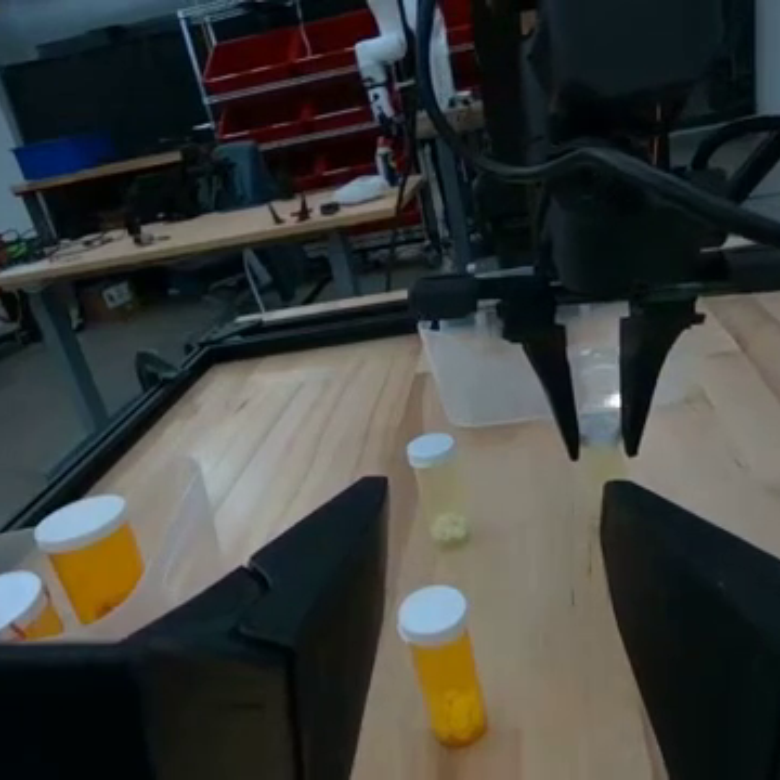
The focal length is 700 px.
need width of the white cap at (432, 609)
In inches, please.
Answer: About 1.0 inches
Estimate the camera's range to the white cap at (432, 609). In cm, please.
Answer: About 26.5 centimeters
